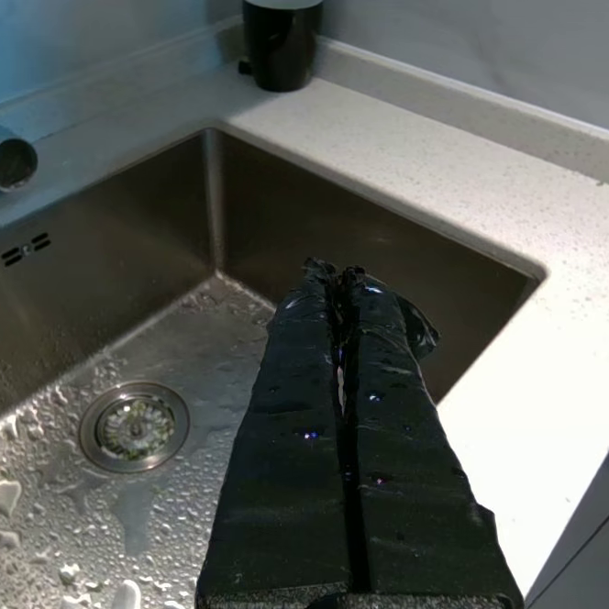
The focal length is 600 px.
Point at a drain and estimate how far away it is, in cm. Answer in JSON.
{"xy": [133, 429], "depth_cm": 62.7}
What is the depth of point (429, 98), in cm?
65.7
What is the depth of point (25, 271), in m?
0.570
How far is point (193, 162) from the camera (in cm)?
67.1
